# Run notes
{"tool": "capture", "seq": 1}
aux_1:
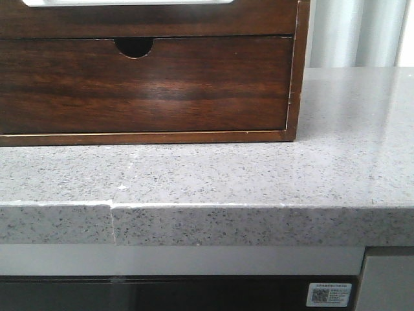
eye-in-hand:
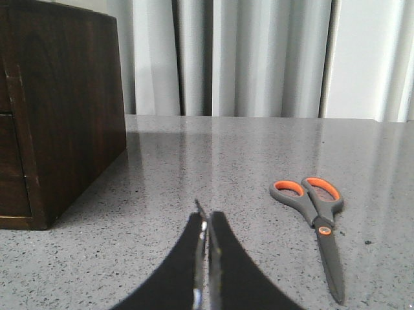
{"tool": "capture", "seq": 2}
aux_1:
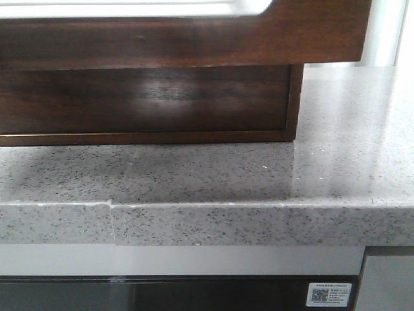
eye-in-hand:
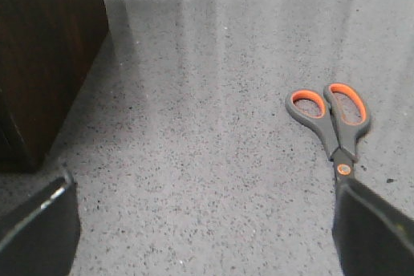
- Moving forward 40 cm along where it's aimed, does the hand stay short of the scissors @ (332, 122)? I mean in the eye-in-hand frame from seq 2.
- No
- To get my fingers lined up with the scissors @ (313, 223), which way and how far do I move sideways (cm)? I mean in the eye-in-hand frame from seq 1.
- Right 10.3 cm
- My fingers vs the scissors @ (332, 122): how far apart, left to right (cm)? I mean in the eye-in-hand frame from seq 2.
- Right 11.9 cm
